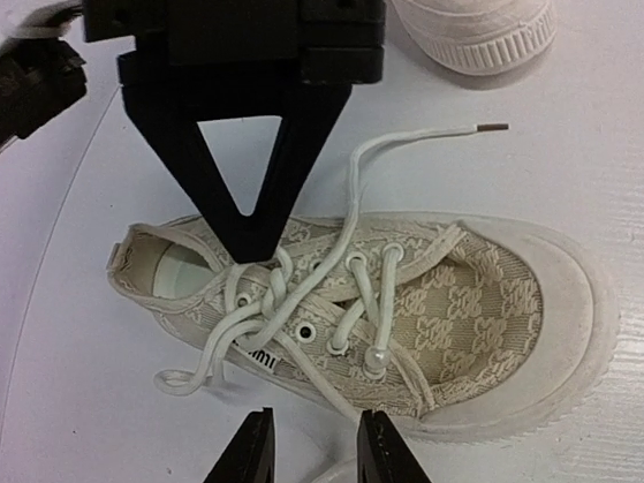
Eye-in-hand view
what's the gap in depth from the point at 280,85 to the point at 440,454
Roughly is fine. Use a full sentence.
Answer:
Taking the point at 280,85 as the reference, the point at 440,454 is farther away by 0.06 metres.
Depth comparison between the point at 568,374 and the point at 633,303: which is farther? Use a full sentence.
Answer:
Checking the point at 568,374 against the point at 633,303, the farther from the camera turns out to be the point at 633,303.
quick q: the point at 573,212 farther from cam than the point at 446,382?
Answer:
yes
